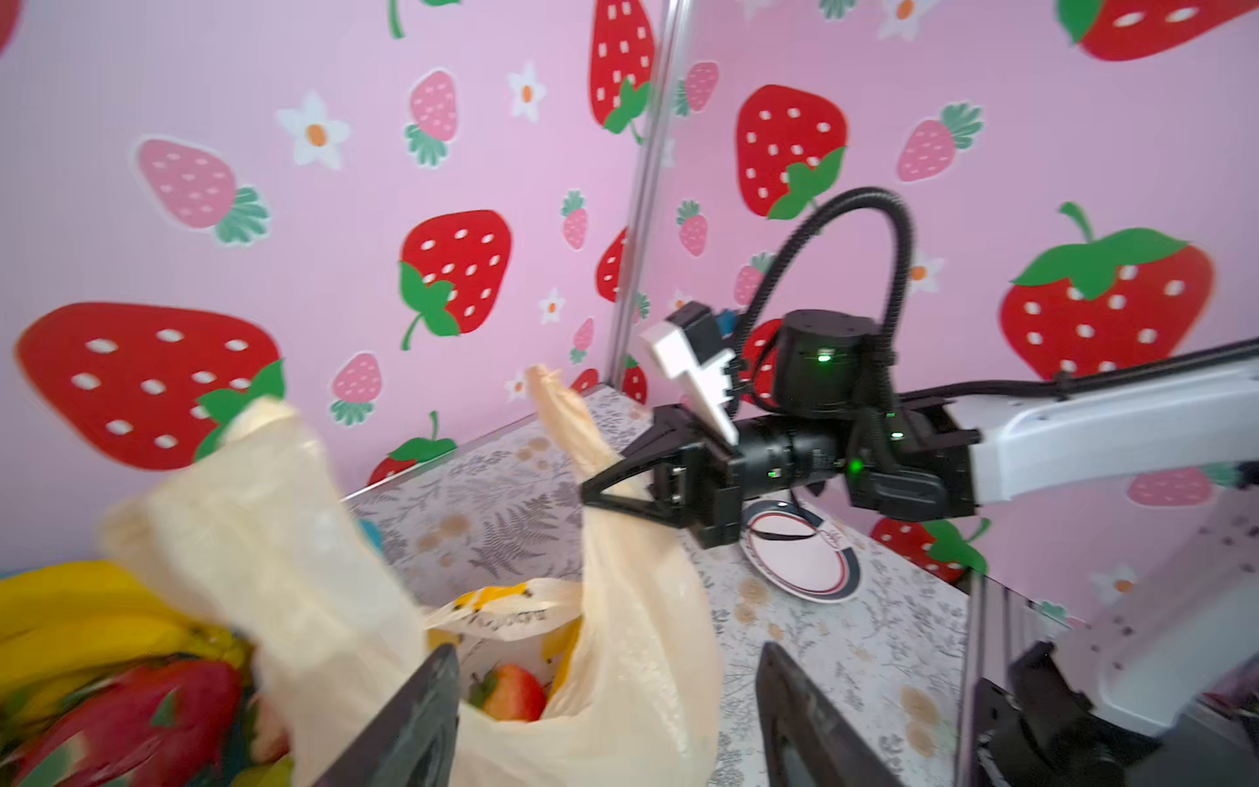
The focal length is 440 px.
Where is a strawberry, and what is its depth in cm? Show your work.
Position in the image: (793, 129)
Edges: (736, 144), (840, 165)
Size in the image = sqrt((840 - 736)^2 + (165 - 144)^2) = 106 px
True size: about 16.6 cm
Distance = focal length * true size / size in the image = 440 * 16.6 / 106 = 68.9 cm
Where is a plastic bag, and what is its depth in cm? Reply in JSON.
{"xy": [246, 542], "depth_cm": 11.2}
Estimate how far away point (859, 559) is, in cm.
66.8
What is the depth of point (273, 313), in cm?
47.5
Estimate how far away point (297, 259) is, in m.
0.47
